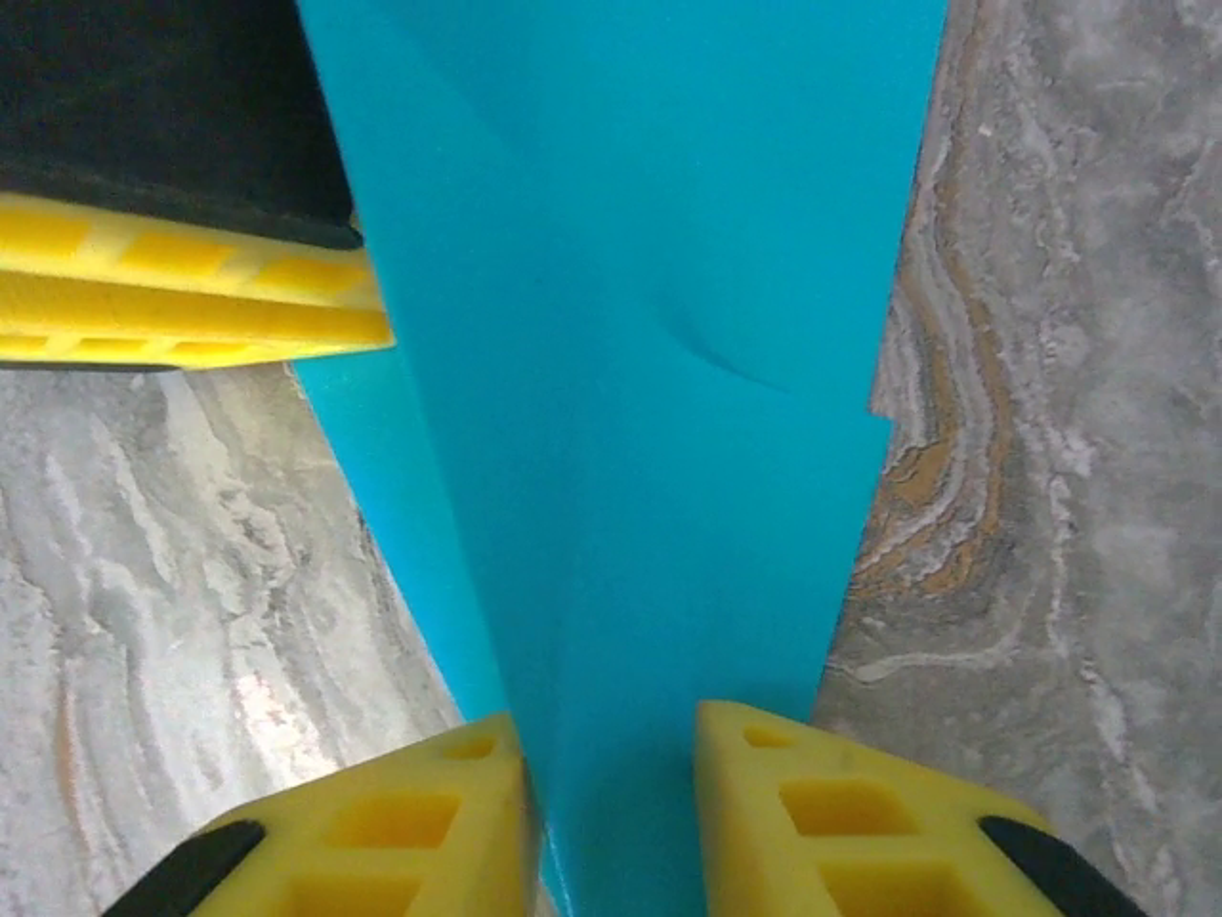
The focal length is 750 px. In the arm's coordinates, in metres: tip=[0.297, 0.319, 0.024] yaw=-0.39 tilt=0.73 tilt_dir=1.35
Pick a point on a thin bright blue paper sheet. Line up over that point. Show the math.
Thin bright blue paper sheet: pixel (631, 205)
Spot straight below the gripper: (621, 741)
Gap right in the image: about 0.004 m
Gap up in the image: about 0.069 m
Image right, in the arm's axes = (cos(yaw), sin(yaw)) = (cos(-0.39), sin(-0.39)) = (0.925, -0.380)
Image up, in the arm's axes = (-sin(yaw), cos(yaw)) = (0.380, 0.925)
Move = gap right * image right + gap up * image up = 0.004 * (0.925, -0.380) + 0.069 * (0.380, 0.925) = (0.030, 0.062) m
New position = tip + move = (0.297, 0.319) + (0.030, 0.062) = (0.327, 0.381) m
Distance to move = sqrt(0.030^2 + 0.062^2) = 0.069 m
Lined up already (within 0.02 m)? 0.069 >= 0.02, so no
